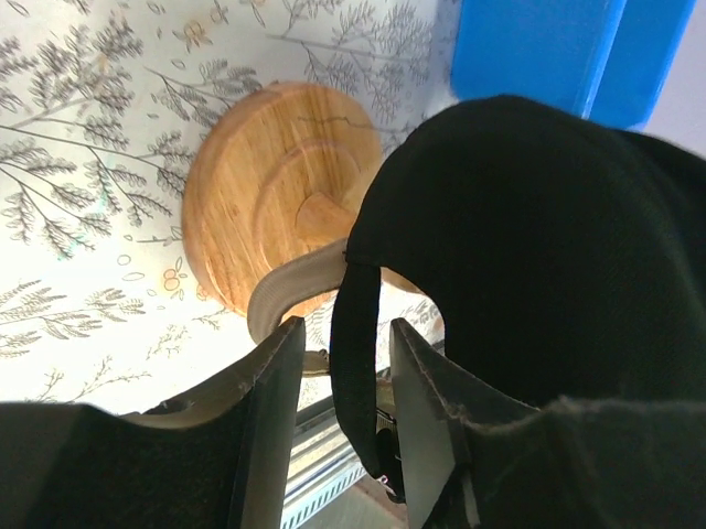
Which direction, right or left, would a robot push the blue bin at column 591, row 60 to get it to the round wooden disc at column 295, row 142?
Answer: left
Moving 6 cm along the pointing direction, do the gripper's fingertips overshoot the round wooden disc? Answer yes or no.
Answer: no
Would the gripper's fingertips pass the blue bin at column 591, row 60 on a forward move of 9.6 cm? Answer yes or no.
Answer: no
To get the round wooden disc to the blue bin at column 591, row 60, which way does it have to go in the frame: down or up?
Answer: up
